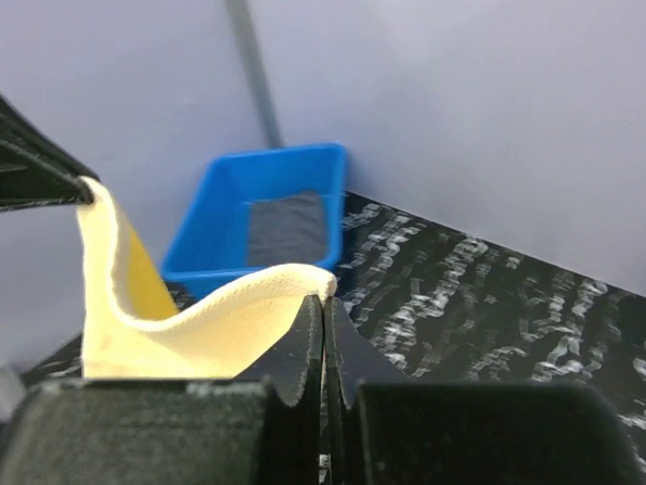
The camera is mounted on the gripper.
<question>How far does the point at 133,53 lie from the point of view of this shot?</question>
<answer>about 76.6 cm</answer>
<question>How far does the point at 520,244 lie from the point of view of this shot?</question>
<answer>about 77.1 cm</answer>
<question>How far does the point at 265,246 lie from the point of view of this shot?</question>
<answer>about 88.2 cm</answer>
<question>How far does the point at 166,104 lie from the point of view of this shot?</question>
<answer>about 84.6 cm</answer>
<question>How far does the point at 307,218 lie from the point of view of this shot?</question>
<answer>about 92.2 cm</answer>
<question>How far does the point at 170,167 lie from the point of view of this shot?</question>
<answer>about 90.2 cm</answer>
